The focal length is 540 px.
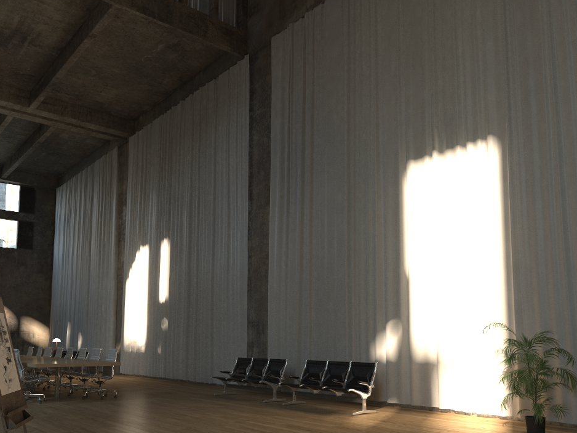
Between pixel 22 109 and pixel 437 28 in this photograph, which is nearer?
pixel 437 28

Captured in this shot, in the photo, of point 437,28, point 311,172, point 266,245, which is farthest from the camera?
point 266,245

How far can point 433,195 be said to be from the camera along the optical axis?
938 cm

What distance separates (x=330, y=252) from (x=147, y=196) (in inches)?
371

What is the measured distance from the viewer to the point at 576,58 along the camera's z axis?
26.0 ft

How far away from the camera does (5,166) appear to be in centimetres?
2549

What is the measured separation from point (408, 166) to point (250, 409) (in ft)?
16.9

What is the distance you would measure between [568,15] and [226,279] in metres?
9.37

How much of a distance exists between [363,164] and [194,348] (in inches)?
293

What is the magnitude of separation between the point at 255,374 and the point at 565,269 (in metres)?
6.17

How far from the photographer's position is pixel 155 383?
49.2 ft

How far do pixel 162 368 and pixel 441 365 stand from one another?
33.5 ft

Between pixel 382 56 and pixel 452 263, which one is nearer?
pixel 452 263

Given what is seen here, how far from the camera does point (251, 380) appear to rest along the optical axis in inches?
410

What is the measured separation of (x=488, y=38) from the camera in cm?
913

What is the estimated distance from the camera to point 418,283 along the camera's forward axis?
9.38m

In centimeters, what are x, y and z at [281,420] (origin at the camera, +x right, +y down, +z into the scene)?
(-11, 302, 773)

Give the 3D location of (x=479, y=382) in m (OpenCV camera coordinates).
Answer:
(2.97, 2.56, 8.12)

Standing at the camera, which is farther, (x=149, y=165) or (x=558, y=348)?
(x=149, y=165)

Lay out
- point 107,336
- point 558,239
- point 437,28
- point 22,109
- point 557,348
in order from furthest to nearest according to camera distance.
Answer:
point 107,336 > point 22,109 > point 437,28 > point 558,239 > point 557,348

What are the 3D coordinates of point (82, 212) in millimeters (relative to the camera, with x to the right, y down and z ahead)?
(-8899, -158, 23730)

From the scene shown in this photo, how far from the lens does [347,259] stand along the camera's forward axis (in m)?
10.8

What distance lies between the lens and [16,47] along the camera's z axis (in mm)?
15957
